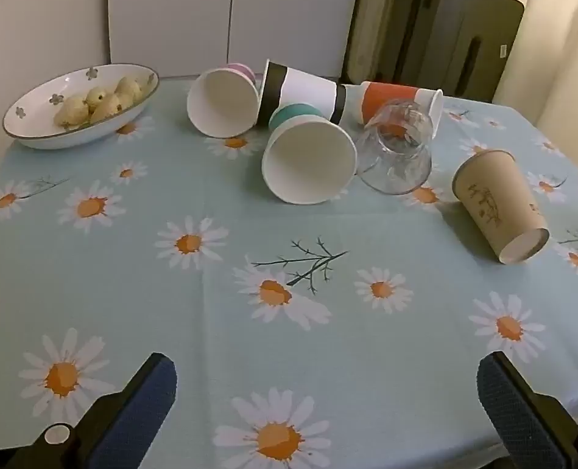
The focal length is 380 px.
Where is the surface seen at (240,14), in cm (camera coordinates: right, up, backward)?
(-21.0, 87.1, -130.1)

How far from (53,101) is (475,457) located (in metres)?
0.587

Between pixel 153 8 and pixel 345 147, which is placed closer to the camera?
pixel 345 147

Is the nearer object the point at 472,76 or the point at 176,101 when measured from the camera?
the point at 176,101

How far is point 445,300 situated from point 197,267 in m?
0.177

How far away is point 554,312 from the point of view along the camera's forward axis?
0.247 m

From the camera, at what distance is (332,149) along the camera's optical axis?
290 millimetres

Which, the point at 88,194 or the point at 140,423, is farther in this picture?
the point at 88,194

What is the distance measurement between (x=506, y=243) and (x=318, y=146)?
0.551 feet

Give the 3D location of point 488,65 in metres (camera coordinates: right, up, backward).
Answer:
(0.647, 0.579, -1.038)

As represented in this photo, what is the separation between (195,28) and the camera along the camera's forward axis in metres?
1.311

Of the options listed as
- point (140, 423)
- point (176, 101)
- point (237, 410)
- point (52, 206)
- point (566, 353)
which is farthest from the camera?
point (176, 101)

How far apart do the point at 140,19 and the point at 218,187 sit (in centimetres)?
133.6

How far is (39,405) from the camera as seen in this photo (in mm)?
167

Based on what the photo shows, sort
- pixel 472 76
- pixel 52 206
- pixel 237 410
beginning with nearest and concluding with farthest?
pixel 237 410
pixel 52 206
pixel 472 76

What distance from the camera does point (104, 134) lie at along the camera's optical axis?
351 mm

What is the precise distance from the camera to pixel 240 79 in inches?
13.63

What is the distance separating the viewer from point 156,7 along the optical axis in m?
1.216

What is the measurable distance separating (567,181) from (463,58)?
0.801 metres

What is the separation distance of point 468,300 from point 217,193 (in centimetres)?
22.0

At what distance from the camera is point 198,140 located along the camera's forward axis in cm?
37.5

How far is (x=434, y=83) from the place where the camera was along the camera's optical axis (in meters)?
1.080

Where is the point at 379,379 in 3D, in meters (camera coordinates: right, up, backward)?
(0.052, -0.085, -0.204)
